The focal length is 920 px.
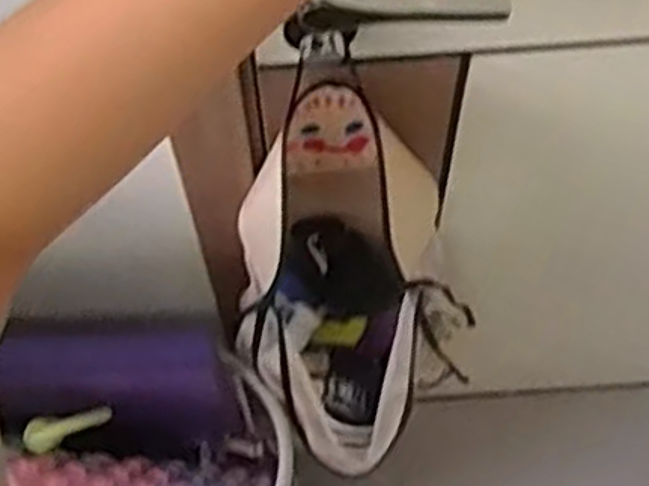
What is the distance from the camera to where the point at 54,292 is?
1.03 m

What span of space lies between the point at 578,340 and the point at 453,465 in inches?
11.03

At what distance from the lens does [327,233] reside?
3.108ft

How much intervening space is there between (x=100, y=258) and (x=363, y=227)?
29.3cm

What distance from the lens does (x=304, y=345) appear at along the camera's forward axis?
96.2cm

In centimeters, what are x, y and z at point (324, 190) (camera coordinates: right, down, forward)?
(-0.2, -5.5, 92.4)

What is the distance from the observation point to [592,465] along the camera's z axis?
5.087 feet

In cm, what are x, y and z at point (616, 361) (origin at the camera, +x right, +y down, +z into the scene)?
(46.4, 18.2, 155.7)

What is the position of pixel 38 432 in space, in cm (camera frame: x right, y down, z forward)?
(-29.5, 19.0, 96.2)

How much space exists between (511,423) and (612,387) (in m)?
0.19

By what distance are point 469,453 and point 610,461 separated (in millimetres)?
253

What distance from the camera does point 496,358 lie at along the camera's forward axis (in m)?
1.49

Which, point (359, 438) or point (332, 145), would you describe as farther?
point (359, 438)

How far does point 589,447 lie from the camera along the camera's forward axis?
1553 millimetres

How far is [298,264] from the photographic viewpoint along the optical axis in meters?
0.92

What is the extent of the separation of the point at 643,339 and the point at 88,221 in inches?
37.87

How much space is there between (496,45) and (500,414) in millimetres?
926

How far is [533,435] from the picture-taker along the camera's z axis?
5.023 feet

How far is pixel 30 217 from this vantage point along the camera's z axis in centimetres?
32.6

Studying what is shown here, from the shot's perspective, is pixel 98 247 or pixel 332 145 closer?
pixel 332 145
